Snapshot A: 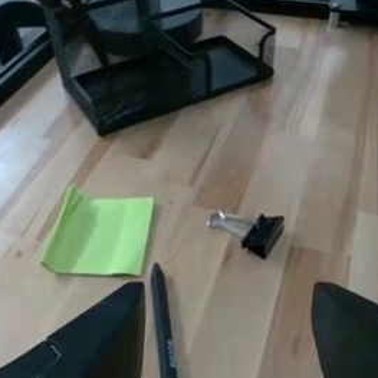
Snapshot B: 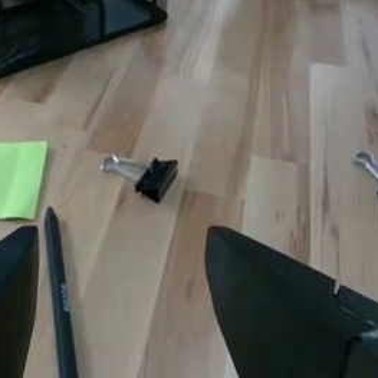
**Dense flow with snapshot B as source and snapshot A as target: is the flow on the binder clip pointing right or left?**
right

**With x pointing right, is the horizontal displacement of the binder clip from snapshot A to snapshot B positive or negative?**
negative

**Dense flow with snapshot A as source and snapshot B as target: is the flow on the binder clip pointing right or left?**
left

